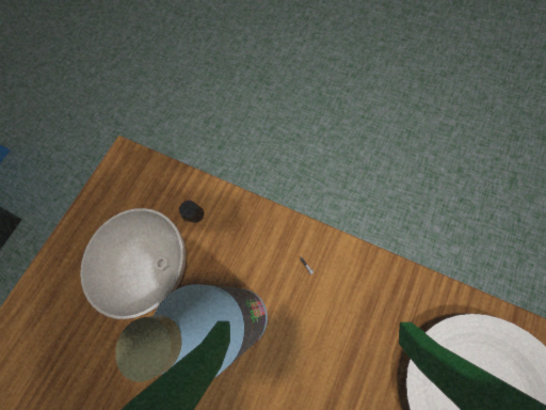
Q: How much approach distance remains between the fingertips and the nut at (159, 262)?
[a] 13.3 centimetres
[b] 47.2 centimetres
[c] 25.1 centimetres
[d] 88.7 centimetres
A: [c]
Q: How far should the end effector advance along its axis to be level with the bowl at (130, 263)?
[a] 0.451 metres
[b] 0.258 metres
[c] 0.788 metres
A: [b]
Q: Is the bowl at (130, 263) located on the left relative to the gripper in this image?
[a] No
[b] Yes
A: [b]
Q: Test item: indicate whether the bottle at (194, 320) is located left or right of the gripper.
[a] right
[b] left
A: [b]
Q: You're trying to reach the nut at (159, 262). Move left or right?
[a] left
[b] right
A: [a]
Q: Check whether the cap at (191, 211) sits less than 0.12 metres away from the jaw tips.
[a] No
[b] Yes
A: [a]
